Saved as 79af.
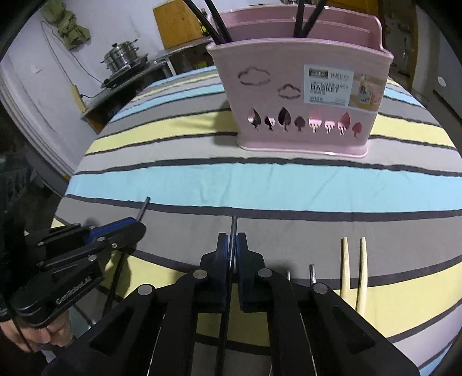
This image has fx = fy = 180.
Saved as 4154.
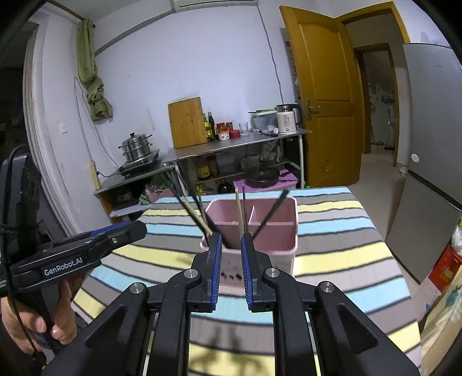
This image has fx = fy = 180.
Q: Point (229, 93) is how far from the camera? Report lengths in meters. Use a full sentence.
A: From the lens, point (229, 93) is about 1.470 m away.
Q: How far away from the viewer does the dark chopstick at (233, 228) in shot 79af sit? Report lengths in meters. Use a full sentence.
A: The dark chopstick at (233, 228) in shot 79af sits 0.135 m from the camera.
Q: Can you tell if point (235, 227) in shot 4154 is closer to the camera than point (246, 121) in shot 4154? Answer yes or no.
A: Yes.
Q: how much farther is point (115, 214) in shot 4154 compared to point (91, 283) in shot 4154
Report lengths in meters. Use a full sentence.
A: How much farther point (115, 214) in shot 4154 is than point (91, 283) in shot 4154 from the camera: 0.963 m.
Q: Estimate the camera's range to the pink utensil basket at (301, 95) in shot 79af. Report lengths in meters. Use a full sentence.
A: From the look of it, the pink utensil basket at (301, 95) in shot 79af is 0.115 m from the camera.
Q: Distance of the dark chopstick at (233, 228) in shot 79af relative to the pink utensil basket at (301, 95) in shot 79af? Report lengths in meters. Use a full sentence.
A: The distance from the pink utensil basket at (301, 95) in shot 79af to the dark chopstick at (233, 228) in shot 79af is 0.117 m.
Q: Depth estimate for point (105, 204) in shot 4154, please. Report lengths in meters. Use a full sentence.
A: The camera sees point (105, 204) in shot 4154 at a depth of 1.242 m.
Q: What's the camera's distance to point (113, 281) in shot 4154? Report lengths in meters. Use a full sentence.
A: Relative to the camera, point (113, 281) in shot 4154 sits at a depth of 0.333 m.
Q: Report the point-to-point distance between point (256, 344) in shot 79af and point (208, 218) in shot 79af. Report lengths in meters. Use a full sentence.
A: The estimated distance from point (208, 218) in shot 79af to point (256, 344) in shot 79af is 0.107 m.
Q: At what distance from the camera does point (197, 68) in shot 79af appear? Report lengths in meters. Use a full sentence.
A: The distance from the camera to point (197, 68) in shot 79af is 1.127 m.
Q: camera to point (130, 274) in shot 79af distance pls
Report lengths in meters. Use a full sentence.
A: From where the picture was taken, point (130, 274) in shot 79af is about 0.135 m away.
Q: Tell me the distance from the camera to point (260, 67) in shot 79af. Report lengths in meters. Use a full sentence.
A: Along the camera's viewing axis, point (260, 67) in shot 79af is 0.102 m out.
